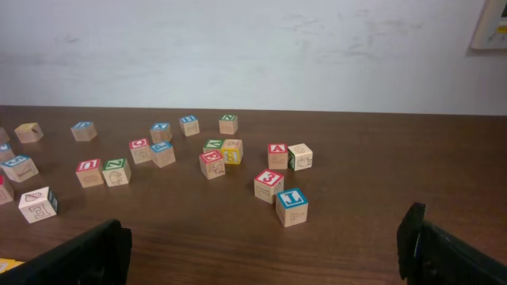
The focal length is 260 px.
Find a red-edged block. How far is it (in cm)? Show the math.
Position in the image: (268, 181)
Opposite edges: (261, 199), (274, 172)
Size in pixels = sqrt((274 - 261)^2 + (199 - 172)^2) = 30 px
Real size: about 4.1 cm
Distance = focal length * real size / size in pixels = 260 * 4.1 / 30 = 35.5 cm
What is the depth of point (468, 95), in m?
0.55
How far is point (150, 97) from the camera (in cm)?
65.9
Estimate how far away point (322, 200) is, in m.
0.35
